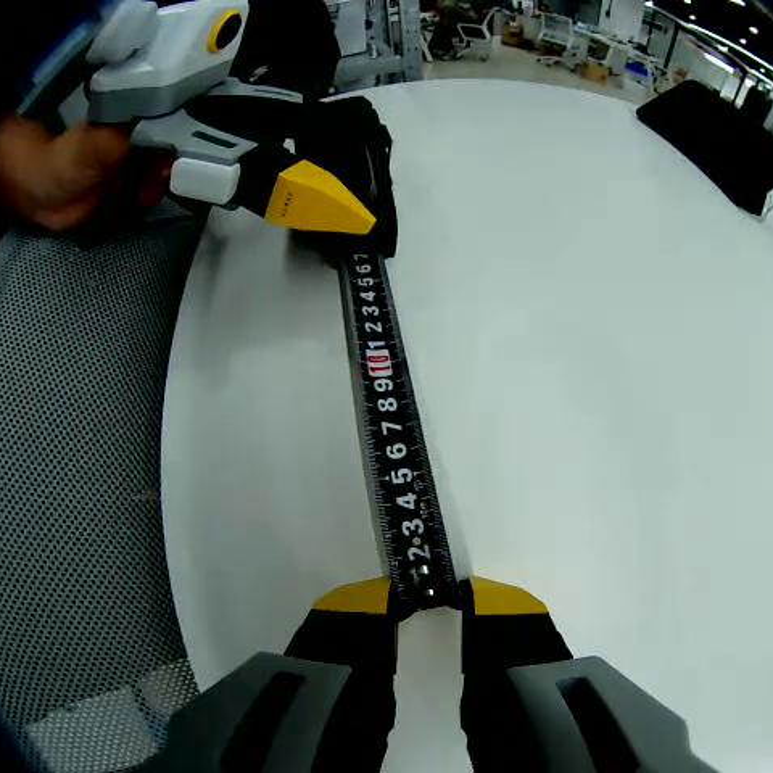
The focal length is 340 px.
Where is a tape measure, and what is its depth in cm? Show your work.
Pixel: (403, 495)
Opposite edges: (362, 440), (420, 427)
Span in pixels = sqrt((420 - 362)^2 + (440 - 427)^2) = 59 px
True span: about 2.2 cm
Distance = focal length * true span / span in pixels = 340 * 2.2 / 59 = 12.7 cm
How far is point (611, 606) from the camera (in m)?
0.120
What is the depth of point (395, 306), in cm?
15.5
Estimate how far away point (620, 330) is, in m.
0.163
